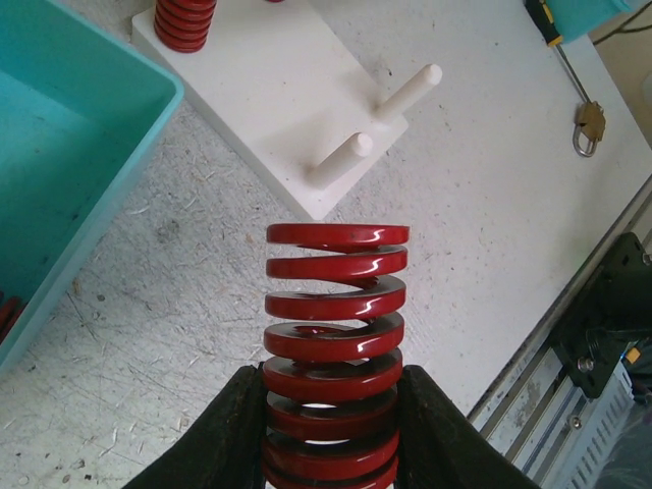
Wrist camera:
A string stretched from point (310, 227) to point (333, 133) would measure 20.2 cm.
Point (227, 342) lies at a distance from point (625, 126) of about 55.8 cm.
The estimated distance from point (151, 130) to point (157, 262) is 8.4 cm.
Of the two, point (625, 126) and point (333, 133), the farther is point (625, 126).
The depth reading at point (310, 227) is 8.3 cm.
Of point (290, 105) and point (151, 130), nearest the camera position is point (151, 130).
